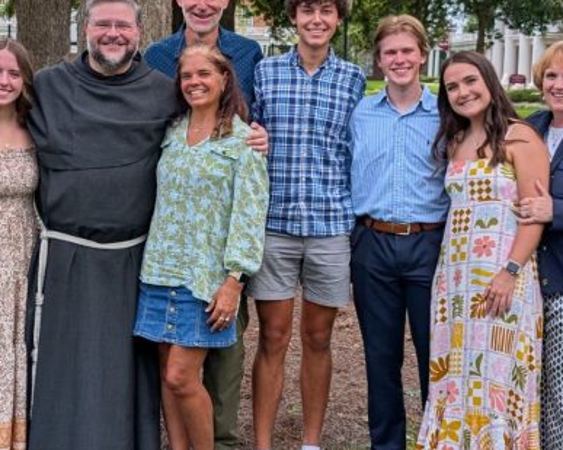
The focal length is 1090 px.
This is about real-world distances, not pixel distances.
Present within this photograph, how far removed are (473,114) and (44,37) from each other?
9.53 metres

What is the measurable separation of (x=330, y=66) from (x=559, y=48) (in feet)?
3.35

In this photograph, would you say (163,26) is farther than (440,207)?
Yes

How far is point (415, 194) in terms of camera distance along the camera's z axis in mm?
4922

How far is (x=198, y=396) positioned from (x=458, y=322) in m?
1.19

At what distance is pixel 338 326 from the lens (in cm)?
921

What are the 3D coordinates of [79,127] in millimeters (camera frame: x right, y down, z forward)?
(-866, -418, 4665)

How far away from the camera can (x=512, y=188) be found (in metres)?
4.62

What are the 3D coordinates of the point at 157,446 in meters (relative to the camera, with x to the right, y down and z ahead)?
(-0.57, 1.02, 4.98)

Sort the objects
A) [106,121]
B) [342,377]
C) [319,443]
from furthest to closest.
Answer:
[342,377] > [319,443] > [106,121]

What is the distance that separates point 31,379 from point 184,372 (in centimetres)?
69

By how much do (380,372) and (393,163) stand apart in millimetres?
1007

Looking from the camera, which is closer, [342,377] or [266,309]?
[266,309]

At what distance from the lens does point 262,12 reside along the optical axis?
27275 mm

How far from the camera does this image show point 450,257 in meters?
4.76

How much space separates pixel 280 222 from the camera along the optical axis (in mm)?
5013

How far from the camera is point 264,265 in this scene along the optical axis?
5062 millimetres

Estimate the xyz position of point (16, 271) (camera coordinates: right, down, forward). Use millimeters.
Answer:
(-1165, 204, 4762)

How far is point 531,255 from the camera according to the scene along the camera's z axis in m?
4.62

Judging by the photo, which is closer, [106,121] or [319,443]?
[106,121]

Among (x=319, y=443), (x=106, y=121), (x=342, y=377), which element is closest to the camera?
(x=106, y=121)

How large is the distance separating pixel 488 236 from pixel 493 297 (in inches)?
10.2

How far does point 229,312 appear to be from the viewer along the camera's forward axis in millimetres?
4732
